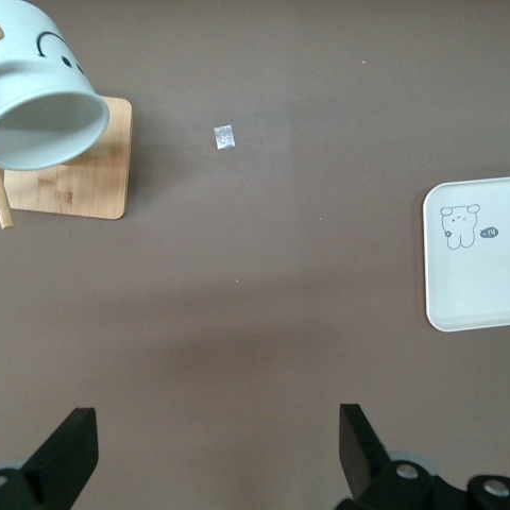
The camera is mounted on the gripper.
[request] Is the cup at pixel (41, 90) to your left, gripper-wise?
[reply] Yes.
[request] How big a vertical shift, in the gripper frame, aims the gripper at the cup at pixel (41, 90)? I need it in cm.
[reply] Up 16.3cm.
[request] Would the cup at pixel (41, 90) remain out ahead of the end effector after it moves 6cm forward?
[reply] Yes.
